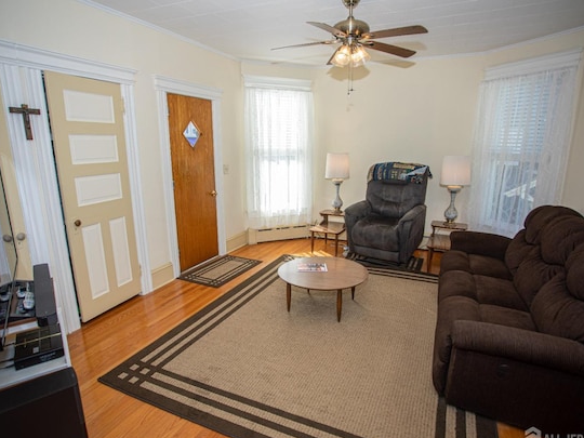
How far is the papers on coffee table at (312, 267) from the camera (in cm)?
322.1
